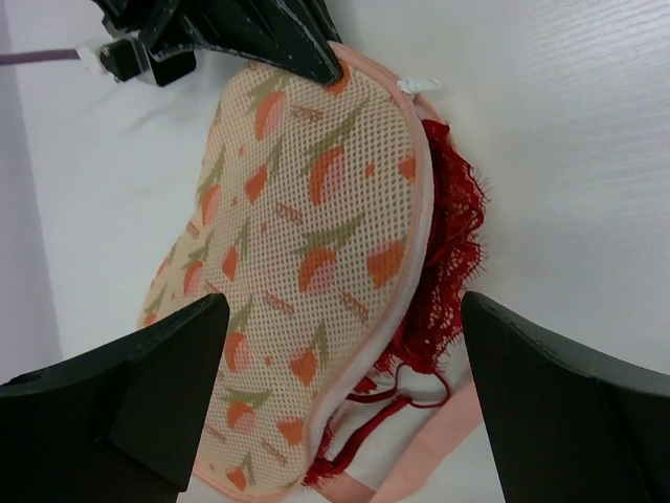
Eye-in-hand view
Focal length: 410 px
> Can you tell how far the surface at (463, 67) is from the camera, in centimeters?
About 20.5 centimeters
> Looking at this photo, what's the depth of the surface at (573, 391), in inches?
About 3.0 inches
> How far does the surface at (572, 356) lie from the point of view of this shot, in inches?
About 3.4 inches
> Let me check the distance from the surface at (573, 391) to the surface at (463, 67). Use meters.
About 0.176 meters
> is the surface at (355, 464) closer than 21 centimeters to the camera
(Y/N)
N
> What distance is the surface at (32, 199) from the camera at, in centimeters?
About 53.6 centimeters
